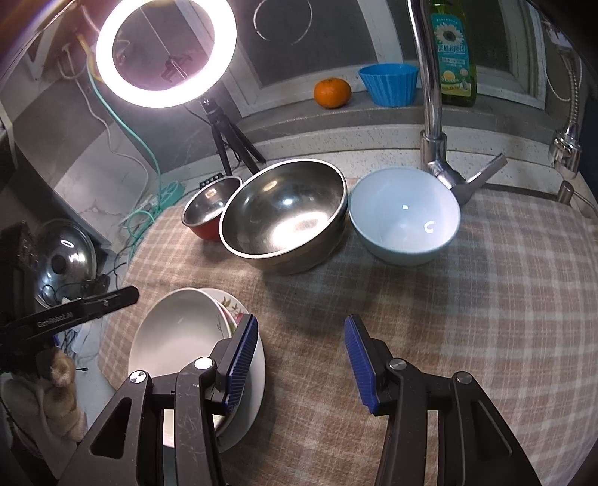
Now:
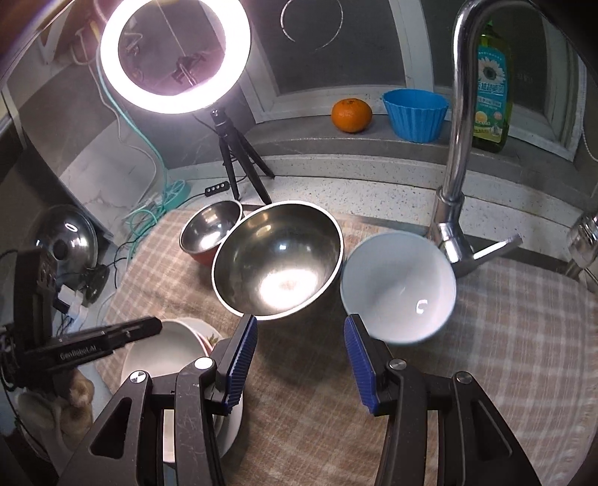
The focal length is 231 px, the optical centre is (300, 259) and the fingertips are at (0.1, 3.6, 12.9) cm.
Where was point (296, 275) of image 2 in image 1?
[303, 219]
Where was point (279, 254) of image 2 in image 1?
[284, 208]
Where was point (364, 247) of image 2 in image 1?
[366, 181]
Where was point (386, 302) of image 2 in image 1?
[395, 231]
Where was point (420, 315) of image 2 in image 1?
[430, 233]
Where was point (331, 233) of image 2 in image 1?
[331, 183]
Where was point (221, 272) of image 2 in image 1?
[230, 229]
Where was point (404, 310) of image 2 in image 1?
[414, 232]
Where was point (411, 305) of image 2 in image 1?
[419, 227]
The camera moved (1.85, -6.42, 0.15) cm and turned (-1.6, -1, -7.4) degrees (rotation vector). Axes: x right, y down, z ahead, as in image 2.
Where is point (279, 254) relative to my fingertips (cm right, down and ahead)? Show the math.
In image 1: (284, 208)
Lens distortion: small
Without the rotation = (284, 208) rotated by (1.6, 1, 7.4) degrees = (295, 200)
Disparity in y = 200 − 254 = -54 px
Pixels from centre = 200 − 259 = -59 px
Depth = (focal length × move down − pixels from centre × move ahead) ÷ disparity = (231 × (-6.42) − (-59) × 0.15) ÷ (-54) = (-1483.02 − (-8.85)) ÷ (-54) = -1474.17 ÷ (-54) = 27.3 cm
Right of the camera = (x − centre x) × depth ÷ focal length = (279 − 300) × 27.3 ÷ 231 = -2.5 cm
Down from the camera = (y − centre y) × depth ÷ focal length = (254 − 259) × 27.3 ÷ 231 = -0.6 cm
From the fingertips = (right, down, depth) − fingertips = (-2.5, -0.6, 27.3) − (0.1, 3.6, 12.9) = (-2.6, -4.2, 14.4) cm
Between the fingers? no
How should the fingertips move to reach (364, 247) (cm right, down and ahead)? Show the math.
In image 1: (366, 181)
Lens distortion: small
Without the rotation = (366, 181) rotated by (1.6, 1, 7.4) degrees = (381, 183)
Disparity in y = 183 − 247 = -64 px
Pixels from centre = 183 − 259 = -76 px
Depth = (focal length × move down − pixels from centre × move ahead) ÷ disparity = (231 × (-6.42) − (-76) × 0.15) ÷ (-64) = (-1483.02 − (-11.4)) ÷ (-64) = -1471.62 ÷ (-64) = 23.0 cm
Right of the camera ≈ 6.6 cm
Down from the camera ≈ -1.3 cm
From the fingertips = (right, down, depth) − fingertips = (6.6, -1.3, 23.0) − (0.1, 3.6, 12.9) = (6.5, -4.9, 10.1) cm
Between the fingers? no
